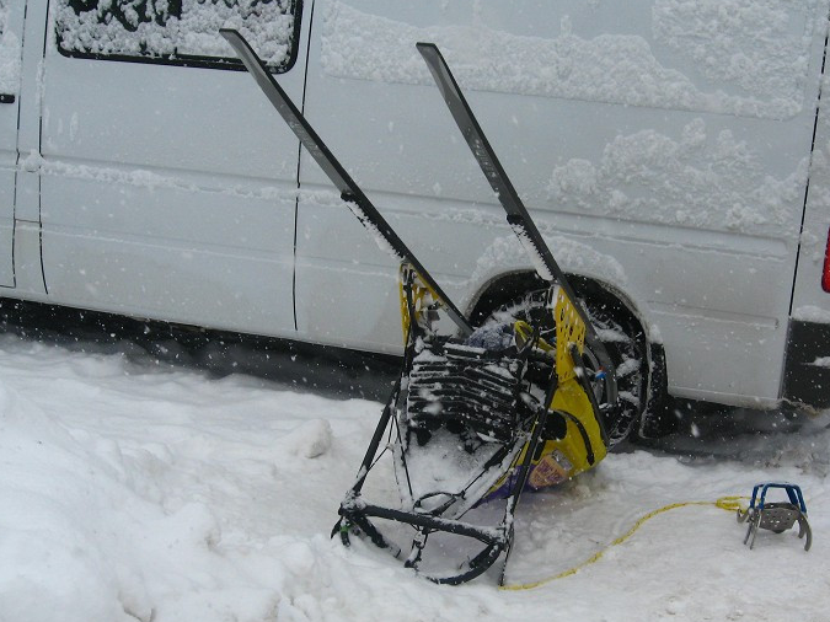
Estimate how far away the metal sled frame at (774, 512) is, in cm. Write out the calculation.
Opposite edges: (737, 516), (807, 516)
Real size ~ 26.1 cm
Size in pixels = 807 - 737 = 70 px
Focal length ~ 990 px
Depth = focal length * real size / size in pixels = 990 * 26.1 / 70 = 369.1 cm
